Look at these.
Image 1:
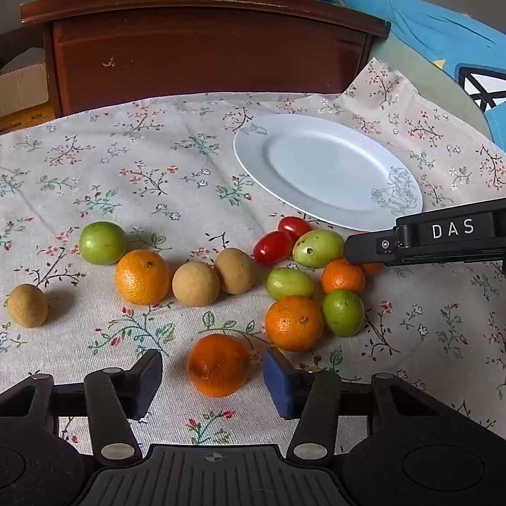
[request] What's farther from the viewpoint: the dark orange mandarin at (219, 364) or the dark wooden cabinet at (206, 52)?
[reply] The dark wooden cabinet.
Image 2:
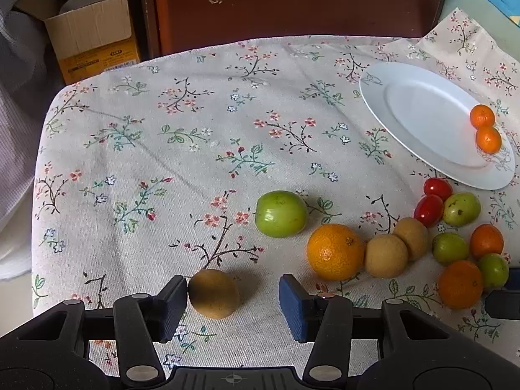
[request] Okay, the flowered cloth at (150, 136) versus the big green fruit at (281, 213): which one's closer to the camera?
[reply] The big green fruit.
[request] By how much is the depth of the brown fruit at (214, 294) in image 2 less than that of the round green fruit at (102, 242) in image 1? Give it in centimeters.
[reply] 4.7 cm.
